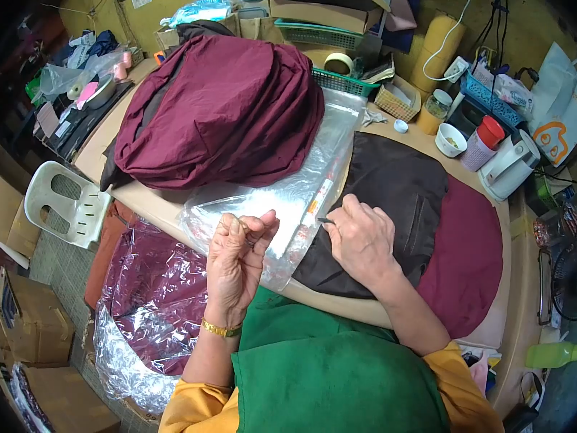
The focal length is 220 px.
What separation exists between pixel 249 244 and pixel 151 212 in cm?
31.5

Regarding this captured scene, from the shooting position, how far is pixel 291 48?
0.40 metres

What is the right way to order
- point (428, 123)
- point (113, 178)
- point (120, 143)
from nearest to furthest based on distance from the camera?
point (120, 143) → point (113, 178) → point (428, 123)

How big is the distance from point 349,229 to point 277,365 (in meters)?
0.19

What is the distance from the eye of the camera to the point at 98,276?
0.49 meters

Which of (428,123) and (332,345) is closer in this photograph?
(332,345)

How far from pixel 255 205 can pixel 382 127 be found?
1.323 ft

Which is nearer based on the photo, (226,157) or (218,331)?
(218,331)

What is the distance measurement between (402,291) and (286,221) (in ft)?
0.82

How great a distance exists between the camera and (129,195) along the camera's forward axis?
1.533 ft

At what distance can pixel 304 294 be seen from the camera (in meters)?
0.38

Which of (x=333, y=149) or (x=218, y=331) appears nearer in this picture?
(x=218, y=331)

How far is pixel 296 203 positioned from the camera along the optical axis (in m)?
0.44

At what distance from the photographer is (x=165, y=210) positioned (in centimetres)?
43.6

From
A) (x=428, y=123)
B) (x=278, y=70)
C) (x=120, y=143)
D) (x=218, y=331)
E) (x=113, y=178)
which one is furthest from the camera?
(x=428, y=123)

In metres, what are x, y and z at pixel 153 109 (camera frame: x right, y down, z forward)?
(-0.288, -0.227, 0.365)

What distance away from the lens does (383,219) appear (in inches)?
10.57

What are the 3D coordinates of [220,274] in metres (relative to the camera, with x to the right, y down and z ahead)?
(-0.075, 0.063, 0.228)

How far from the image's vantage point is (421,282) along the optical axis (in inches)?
13.89

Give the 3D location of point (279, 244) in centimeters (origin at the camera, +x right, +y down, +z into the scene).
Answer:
(-1.7, 5.3, 41.3)

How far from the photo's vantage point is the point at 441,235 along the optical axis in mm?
398

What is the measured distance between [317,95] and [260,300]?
20.25 inches

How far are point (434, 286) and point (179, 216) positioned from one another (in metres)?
0.53
